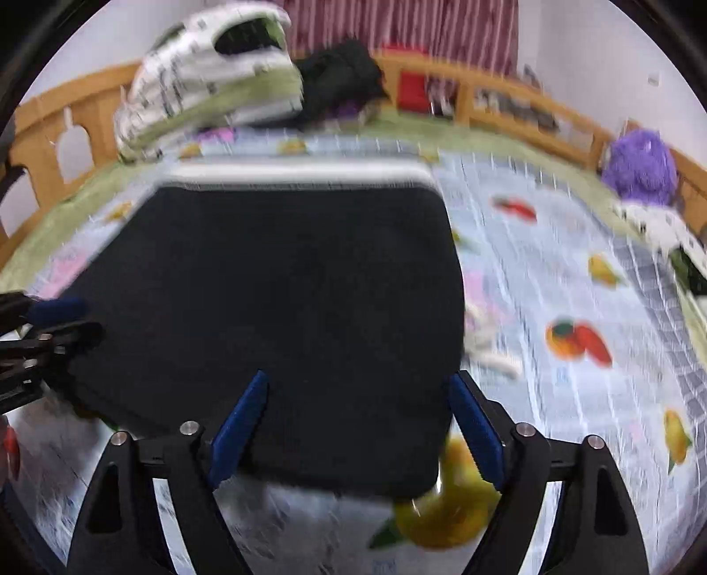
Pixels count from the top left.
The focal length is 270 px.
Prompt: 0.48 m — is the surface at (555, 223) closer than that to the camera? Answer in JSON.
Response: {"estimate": true}

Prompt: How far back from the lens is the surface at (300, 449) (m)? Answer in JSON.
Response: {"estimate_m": 0.095}

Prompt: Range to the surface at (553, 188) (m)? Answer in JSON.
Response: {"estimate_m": 0.391}

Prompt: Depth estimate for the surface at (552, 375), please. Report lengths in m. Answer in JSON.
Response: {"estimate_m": 0.155}

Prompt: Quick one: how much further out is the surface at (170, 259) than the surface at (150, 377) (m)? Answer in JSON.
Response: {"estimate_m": 0.056}

